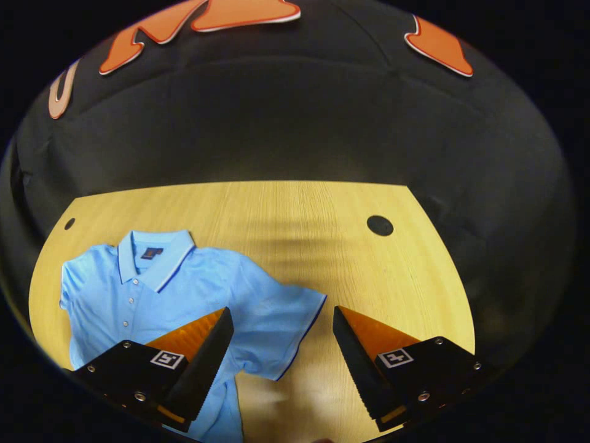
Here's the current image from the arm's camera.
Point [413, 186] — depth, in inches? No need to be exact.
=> 16 inches
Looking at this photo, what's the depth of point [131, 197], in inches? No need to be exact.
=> 14 inches
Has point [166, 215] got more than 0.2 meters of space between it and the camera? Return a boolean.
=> true
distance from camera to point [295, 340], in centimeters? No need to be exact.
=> 19 centimeters
